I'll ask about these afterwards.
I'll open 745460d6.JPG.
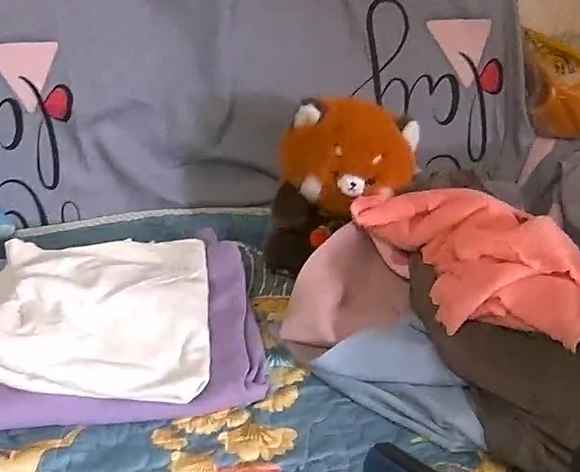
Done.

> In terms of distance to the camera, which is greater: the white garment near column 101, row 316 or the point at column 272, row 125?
The point at column 272, row 125.
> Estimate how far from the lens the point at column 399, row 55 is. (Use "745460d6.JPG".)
0.738 m.
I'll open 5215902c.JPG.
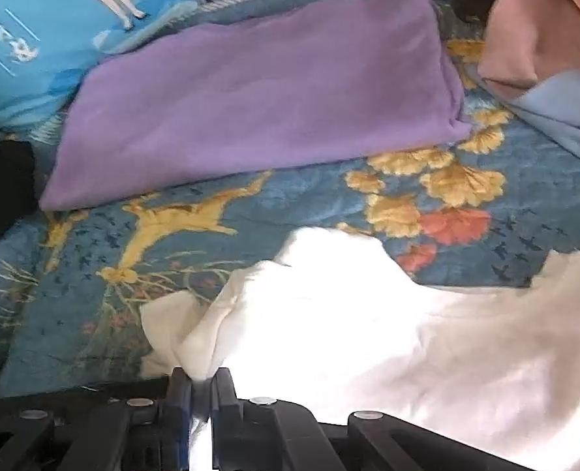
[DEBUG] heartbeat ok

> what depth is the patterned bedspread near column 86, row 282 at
0.377 m.
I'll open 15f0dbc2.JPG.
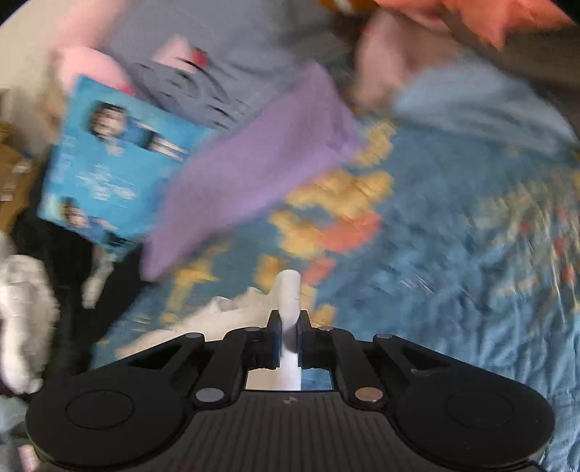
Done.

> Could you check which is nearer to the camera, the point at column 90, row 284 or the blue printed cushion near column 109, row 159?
The blue printed cushion near column 109, row 159.
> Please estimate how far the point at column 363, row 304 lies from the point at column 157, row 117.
0.583 m.
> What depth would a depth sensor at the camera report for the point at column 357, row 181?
0.227 m.
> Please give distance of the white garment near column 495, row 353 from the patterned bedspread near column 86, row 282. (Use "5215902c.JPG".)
0.314 m.
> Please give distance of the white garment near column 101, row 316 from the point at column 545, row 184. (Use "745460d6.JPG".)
0.587 m.
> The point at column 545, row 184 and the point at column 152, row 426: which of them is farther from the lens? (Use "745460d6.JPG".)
The point at column 545, row 184.
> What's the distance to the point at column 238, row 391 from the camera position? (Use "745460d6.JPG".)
0.481 m.
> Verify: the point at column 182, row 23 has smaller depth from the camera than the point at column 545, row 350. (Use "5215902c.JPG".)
No.
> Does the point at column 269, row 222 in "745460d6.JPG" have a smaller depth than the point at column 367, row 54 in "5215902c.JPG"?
No.
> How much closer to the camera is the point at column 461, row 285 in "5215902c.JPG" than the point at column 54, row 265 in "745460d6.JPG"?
0.227 m.
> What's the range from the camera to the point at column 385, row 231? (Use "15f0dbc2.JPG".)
0.187 m.
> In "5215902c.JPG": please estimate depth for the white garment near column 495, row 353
0.245 m.
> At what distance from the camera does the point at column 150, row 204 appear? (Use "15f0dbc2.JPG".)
0.538 m.
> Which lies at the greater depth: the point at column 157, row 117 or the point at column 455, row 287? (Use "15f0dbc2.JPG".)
The point at column 157, row 117.
